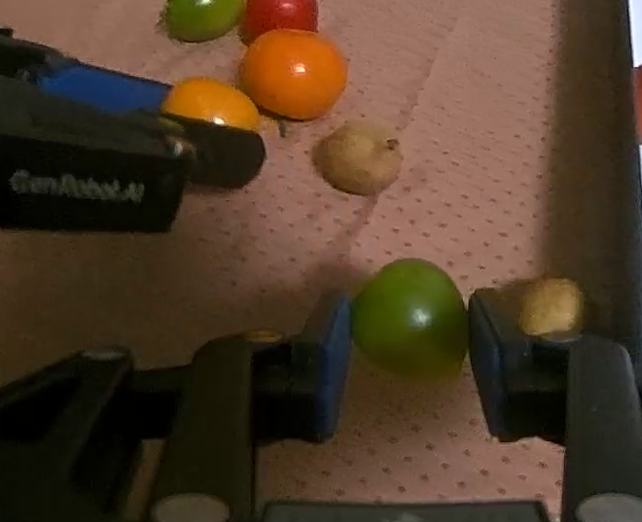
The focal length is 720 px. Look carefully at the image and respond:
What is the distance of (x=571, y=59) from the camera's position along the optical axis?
0.289 metres

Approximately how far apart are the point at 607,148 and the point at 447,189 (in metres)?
0.065

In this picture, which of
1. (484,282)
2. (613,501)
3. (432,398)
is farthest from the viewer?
(484,282)

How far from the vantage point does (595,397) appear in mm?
81

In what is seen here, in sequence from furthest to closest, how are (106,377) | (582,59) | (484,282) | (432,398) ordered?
(582,59) → (484,282) → (432,398) → (106,377)

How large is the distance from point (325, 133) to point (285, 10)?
2.39 inches

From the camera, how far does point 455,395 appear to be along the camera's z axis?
7.84 inches

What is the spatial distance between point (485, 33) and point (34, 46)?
19.5 cm

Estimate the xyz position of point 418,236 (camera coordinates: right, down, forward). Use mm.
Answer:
(32, -8, 237)

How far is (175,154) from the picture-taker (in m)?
0.160

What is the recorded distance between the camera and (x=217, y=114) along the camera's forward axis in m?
0.227

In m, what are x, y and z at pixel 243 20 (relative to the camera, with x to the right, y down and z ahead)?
(-0.035, -0.104, 0.303)

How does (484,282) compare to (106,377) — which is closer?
(106,377)

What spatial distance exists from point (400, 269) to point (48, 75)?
5.37 inches

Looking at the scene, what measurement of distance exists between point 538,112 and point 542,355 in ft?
0.618

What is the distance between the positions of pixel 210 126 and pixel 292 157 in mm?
64

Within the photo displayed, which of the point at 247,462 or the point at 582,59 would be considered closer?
the point at 247,462

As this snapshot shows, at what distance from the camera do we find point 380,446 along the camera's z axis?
19.2cm

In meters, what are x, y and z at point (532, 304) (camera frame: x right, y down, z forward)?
(0.058, 0.013, 0.194)

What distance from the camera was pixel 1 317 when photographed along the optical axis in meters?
0.228

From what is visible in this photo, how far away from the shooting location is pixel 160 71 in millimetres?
307

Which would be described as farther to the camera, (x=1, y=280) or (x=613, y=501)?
(x=1, y=280)

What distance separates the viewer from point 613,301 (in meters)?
0.211
